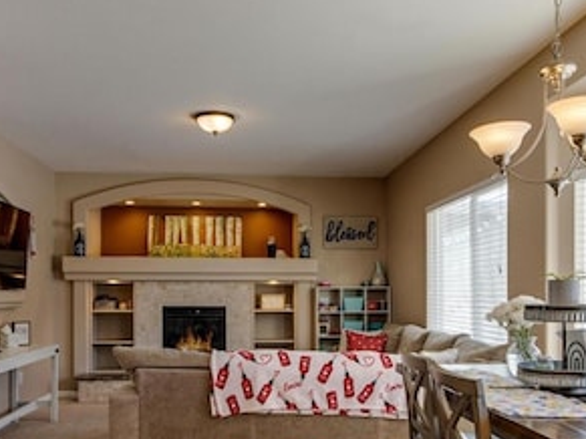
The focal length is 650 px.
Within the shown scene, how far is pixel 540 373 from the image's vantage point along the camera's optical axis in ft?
7.11

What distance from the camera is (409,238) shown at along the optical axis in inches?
280

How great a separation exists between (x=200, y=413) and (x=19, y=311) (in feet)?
11.8

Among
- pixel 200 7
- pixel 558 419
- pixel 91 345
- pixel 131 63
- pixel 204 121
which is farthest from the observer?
pixel 91 345

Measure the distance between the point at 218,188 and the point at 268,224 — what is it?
965 mm

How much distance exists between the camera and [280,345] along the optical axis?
7.98 meters

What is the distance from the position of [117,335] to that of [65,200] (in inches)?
68.0

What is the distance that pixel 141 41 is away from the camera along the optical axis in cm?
388

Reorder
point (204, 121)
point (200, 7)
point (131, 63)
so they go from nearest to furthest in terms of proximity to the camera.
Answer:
1. point (200, 7)
2. point (131, 63)
3. point (204, 121)

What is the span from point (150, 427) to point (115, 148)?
375cm

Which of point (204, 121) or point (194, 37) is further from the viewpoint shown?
point (204, 121)

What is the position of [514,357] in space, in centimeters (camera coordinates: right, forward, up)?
(88, 249, -55)

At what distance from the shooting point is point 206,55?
13.4 feet

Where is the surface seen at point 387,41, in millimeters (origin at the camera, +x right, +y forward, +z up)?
(548, 3817, 1007)

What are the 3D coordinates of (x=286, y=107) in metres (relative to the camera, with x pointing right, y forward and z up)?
(-0.04, 5.18, 0.86)

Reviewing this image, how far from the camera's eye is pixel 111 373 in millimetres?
7362

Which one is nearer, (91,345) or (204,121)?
(204,121)

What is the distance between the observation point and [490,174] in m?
4.77

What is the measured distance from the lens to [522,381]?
7.39ft

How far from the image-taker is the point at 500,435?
1819 mm

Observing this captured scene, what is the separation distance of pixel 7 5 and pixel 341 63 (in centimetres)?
190

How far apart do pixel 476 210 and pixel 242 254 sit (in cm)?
380

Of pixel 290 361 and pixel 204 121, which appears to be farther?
pixel 204 121
